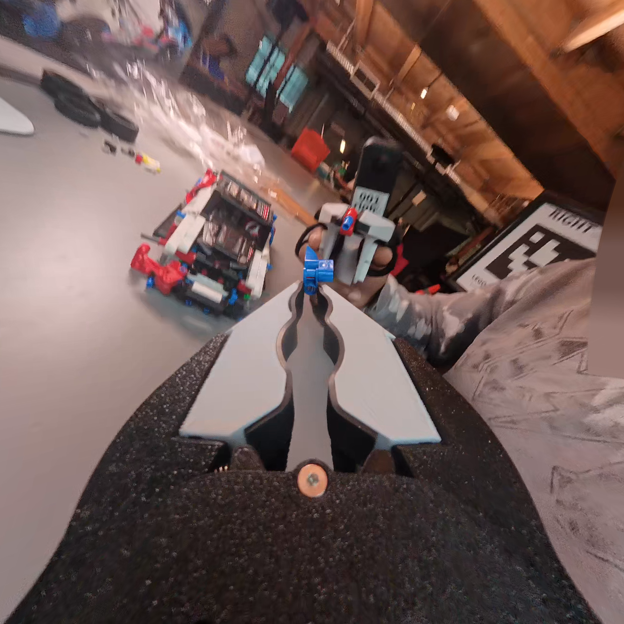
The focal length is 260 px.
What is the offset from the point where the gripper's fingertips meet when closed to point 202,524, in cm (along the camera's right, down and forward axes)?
(-1.9, 5.1, -10.7)

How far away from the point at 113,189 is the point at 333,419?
1.114 feet

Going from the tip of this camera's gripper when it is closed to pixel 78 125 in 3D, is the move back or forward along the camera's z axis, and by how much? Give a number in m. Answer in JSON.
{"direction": "forward", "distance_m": 0.172}

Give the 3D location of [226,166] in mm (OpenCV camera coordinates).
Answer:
(-173, -293, 526)

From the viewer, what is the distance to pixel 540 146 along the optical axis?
328.4 centimetres

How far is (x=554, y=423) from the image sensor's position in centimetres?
20.7

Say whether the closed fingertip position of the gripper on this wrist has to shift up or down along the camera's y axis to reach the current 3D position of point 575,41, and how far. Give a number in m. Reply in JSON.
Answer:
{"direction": "up", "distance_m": 2.635}

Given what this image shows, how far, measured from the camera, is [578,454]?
0.610 feet

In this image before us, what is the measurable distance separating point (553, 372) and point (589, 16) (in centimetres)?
458.6

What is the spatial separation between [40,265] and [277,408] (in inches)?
7.96

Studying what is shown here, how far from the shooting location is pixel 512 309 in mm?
319

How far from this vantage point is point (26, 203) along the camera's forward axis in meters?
0.196

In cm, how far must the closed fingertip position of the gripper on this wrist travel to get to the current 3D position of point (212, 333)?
11.7

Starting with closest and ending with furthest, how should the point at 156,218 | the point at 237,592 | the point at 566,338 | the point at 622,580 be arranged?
the point at 237,592 < the point at 622,580 < the point at 566,338 < the point at 156,218

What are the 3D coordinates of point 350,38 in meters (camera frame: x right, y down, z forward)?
(0.712, -5.095, 4.883)

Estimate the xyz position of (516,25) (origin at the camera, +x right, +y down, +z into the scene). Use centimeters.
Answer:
(215.5, -301.9, 276.2)

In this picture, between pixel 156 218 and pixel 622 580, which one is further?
pixel 156 218

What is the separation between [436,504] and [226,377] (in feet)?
0.197

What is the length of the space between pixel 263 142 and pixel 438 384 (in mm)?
1477

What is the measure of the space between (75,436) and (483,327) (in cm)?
44.3

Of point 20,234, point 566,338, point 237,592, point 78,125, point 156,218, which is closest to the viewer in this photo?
point 237,592

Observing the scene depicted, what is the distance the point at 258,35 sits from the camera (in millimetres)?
3932

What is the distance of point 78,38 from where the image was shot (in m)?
0.412

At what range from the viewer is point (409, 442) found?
0.063 m

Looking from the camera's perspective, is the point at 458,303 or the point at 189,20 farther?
the point at 189,20

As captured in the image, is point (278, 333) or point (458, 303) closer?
point (278, 333)

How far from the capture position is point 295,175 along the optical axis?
1.189 meters
